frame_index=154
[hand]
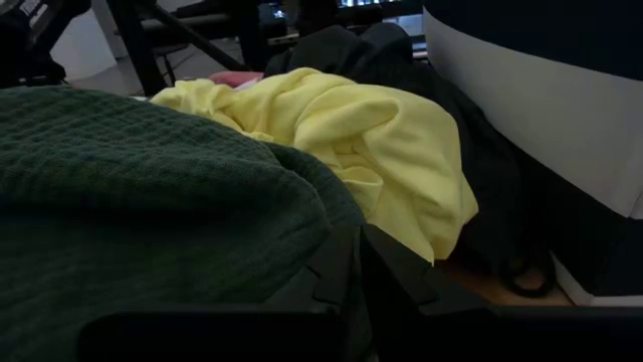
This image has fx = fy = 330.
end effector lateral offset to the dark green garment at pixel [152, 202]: 64 mm left
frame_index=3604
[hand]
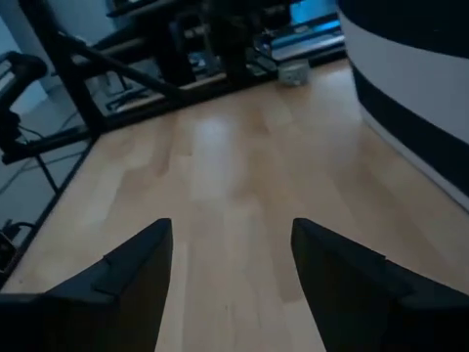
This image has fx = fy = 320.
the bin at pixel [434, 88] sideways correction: 156 mm right
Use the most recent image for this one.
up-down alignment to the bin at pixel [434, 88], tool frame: 36 mm up
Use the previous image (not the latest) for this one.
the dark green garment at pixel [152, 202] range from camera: 101 mm
